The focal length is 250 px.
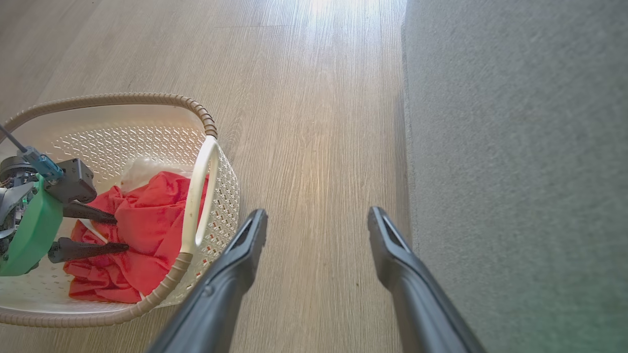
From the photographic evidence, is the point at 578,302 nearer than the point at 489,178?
Yes

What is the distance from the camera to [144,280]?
0.30 metres

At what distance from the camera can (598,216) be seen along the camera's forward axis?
0.07 m

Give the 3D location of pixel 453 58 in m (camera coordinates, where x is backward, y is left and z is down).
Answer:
(-0.166, -0.093, -0.079)

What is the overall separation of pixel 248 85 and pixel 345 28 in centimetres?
24.8

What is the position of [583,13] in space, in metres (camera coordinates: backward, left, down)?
(-0.076, -0.088, -0.053)

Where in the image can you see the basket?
(142, 98)

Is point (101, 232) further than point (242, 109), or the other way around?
point (242, 109)

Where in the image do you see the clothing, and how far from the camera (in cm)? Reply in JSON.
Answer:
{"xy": [142, 215], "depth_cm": 32.8}

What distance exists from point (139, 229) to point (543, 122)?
0.40 metres

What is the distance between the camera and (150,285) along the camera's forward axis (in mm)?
300

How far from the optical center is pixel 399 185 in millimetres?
380

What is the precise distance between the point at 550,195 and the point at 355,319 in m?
0.29

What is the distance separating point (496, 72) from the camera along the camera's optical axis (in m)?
0.12

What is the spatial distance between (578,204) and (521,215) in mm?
23

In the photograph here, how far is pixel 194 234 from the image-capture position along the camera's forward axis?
0.739 ft

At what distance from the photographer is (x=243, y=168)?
1.352 ft

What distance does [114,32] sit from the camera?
23.99 inches

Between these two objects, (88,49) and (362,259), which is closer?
(362,259)
